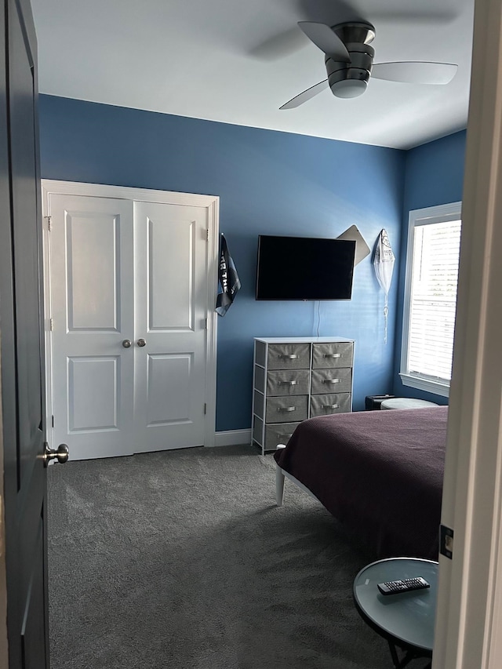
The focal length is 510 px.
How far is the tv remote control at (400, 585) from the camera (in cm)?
174.7
